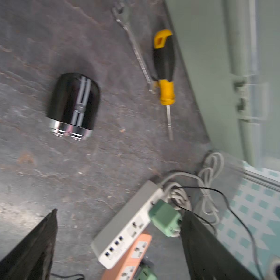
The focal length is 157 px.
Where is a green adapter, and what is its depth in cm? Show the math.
Position in the image: (166, 219)
Edges: (158, 228), (175, 209)
Apparent span = sqrt((175 - 158)**2 + (228 - 209)**2) = 25 px
Physical span ~ 4.4 cm
Depth = focal length * physical span / apparent span = 157 * 4.4 / 25 = 27.6 cm
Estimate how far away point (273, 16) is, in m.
0.170
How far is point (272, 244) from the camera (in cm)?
61.4
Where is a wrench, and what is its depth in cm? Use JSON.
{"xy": [132, 41], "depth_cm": 22.6}
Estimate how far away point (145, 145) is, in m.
0.297
